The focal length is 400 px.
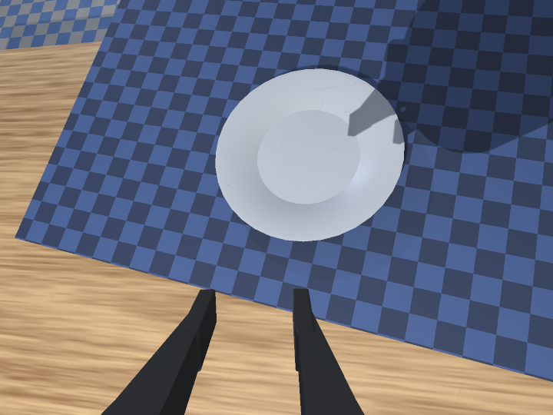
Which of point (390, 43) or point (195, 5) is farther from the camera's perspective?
point (195, 5)

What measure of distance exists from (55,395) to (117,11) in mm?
413

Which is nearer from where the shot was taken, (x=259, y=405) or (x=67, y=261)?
(x=259, y=405)

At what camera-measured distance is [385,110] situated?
0.348 m

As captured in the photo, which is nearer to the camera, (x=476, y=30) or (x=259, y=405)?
(x=259, y=405)

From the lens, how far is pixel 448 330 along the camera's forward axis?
0.298 meters

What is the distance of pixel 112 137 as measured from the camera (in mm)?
418

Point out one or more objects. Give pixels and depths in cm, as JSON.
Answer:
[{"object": "plate", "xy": [309, 154], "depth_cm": 36.2}]

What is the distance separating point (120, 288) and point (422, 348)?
0.853 ft

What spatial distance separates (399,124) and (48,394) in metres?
0.379

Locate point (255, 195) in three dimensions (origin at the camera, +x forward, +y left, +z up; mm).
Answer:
(353, 19, 10)

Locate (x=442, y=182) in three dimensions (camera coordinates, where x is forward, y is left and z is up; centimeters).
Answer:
(33.4, -13.7, 2.1)

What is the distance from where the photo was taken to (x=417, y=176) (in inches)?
13.39

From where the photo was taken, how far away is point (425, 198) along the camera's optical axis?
1.092 ft

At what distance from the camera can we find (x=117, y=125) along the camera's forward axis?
0.421 m

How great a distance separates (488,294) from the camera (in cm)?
30.1

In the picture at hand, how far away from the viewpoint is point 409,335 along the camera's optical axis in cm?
30.3

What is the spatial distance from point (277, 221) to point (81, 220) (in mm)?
199
